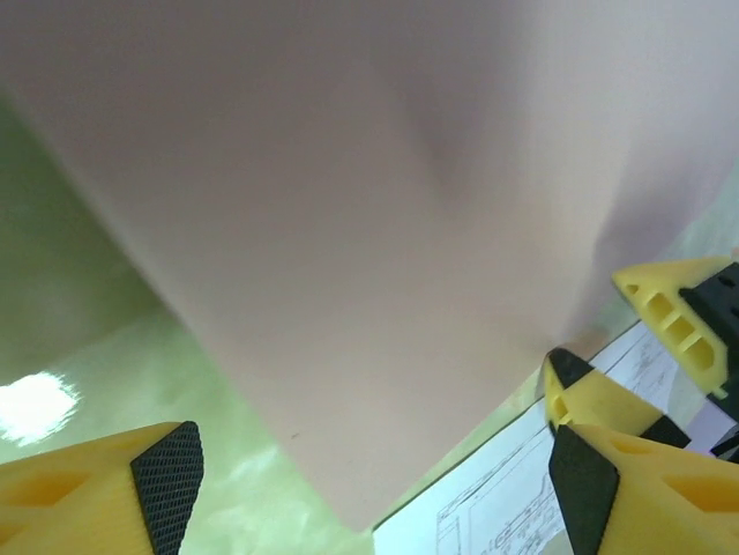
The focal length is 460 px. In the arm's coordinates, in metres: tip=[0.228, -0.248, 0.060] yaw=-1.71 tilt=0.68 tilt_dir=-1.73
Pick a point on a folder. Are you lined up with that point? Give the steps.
Folder: pixel (381, 231)
Going straight down, the gripper lands at: (272, 320)
Gap right in the image ~ 0.037 m
Gap up in the image ~ 0.017 m
Image right, in the arm's axes = (cos(yaw), sin(yaw)) = (cos(-1.71), sin(-1.71)) = (-0.139, -0.990)
Image up, in the arm's axes = (-sin(yaw), cos(yaw)) = (0.990, -0.139)
Move = gap right * image right + gap up * image up = 0.037 * (-0.139, -0.990) + 0.017 * (0.990, -0.139) = (0.012, -0.039) m
New position = tip + move = (0.228, -0.248) + (0.012, -0.039) = (0.240, -0.287) m
Length of the move = sqrt(0.012**2 + (-0.039)**2) = 0.041 m
Lined up (within 0.02 m)? 0.041 >= 0.02, so no
